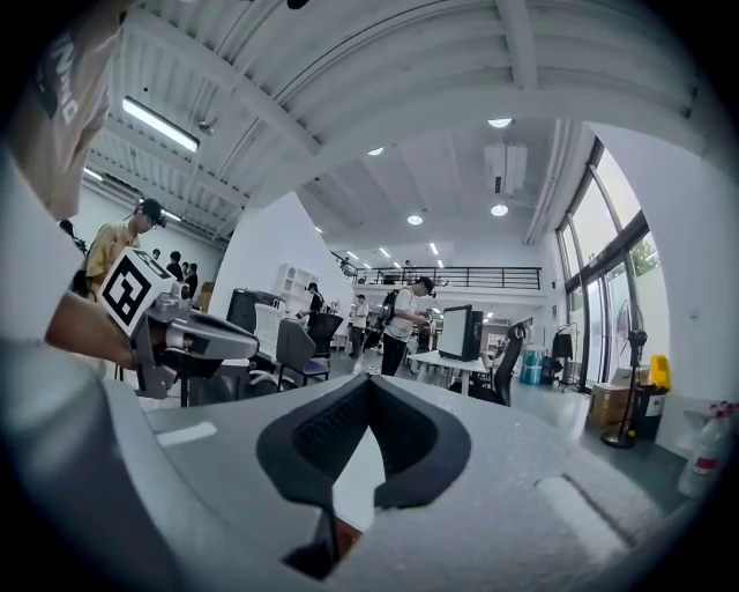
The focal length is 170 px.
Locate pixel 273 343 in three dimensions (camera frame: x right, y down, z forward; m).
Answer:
(-0.923, 0.498, 1.541)

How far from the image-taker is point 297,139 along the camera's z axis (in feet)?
3.925

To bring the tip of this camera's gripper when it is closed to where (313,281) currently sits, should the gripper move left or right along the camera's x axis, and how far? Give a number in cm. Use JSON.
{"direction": "left", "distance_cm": 131.2}

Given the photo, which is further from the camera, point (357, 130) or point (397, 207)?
point (397, 207)

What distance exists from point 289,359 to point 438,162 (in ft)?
17.943

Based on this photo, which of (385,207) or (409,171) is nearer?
(409,171)

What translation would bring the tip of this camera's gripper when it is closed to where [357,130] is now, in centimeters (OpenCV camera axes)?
(-8.0, -137.5, 101.0)

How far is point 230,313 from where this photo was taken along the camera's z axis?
195.6 cm

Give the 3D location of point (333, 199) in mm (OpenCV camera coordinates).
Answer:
(-1363, -3631, 6272)

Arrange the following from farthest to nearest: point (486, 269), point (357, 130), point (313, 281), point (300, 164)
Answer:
point (486, 269)
point (313, 281)
point (300, 164)
point (357, 130)

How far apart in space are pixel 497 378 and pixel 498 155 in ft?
15.130

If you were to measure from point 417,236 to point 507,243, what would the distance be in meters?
3.336

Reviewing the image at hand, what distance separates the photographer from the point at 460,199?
16.162ft

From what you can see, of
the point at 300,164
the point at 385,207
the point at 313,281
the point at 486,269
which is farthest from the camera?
the point at 385,207

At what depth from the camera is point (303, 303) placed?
12.570 ft

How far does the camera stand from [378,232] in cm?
732.9

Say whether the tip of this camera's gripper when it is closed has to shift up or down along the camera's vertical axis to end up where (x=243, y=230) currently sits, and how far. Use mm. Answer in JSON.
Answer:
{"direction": "up", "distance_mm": 998}

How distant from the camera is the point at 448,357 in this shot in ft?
4.498

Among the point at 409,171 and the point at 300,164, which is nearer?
the point at 300,164

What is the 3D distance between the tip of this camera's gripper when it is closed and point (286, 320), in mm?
1407

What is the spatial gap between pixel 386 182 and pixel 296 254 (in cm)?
375.9

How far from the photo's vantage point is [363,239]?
297.51 inches

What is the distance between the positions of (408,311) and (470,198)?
512.3cm

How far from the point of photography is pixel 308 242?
393.5 cm

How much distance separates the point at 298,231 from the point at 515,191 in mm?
5892

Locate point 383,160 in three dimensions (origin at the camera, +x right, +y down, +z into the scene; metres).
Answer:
(0.448, -3.753, 4.251)

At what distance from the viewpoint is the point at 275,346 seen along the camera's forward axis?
152.1cm
